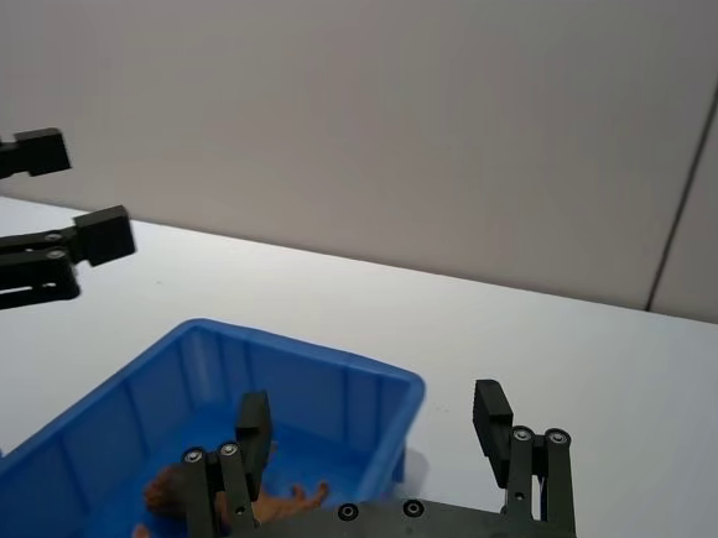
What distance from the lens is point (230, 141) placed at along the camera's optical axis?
23.79 inches

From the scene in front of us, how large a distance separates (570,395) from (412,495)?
16.7cm

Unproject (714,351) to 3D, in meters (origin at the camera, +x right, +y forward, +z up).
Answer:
(0.327, 0.443, -0.076)

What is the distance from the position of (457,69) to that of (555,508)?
44.2 centimetres

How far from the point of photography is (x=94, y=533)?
0.275m

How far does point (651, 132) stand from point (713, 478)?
0.952 ft

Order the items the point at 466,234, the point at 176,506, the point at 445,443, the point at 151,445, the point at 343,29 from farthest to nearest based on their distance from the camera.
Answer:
the point at 466,234, the point at 343,29, the point at 445,443, the point at 151,445, the point at 176,506

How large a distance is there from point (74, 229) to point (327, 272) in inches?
15.63

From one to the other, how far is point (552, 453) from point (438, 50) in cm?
43.2

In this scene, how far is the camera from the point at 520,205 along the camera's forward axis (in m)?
0.513

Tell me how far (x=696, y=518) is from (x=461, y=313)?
25.1cm

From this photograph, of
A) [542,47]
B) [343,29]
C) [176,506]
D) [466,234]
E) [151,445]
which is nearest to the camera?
[176,506]

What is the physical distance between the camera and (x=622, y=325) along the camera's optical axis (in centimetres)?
47.8

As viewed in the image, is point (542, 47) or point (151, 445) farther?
point (542, 47)

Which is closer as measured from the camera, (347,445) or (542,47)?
(347,445)

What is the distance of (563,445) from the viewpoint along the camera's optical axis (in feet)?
0.457

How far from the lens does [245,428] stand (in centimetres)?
14.9

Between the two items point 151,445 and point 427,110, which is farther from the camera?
point 427,110

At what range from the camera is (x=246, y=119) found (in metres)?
0.582

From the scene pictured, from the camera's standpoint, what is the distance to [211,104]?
1.938 feet

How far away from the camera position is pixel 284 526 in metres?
0.101

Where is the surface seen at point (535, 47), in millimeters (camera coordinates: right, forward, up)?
(161, 445, 202)

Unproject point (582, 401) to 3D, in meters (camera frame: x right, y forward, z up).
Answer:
(0.178, 0.386, -0.106)
